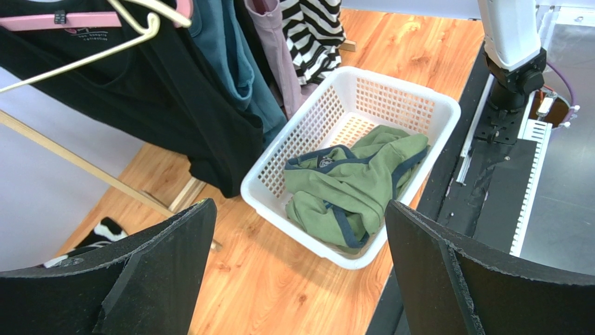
If you stood beside the camera facing the same way as the lens, which side is the black cloth at <160, 66> on, right or left?
Answer: left
Would turning the camera right reduce the error in centring the black cloth at <160, 66>?
Answer: no
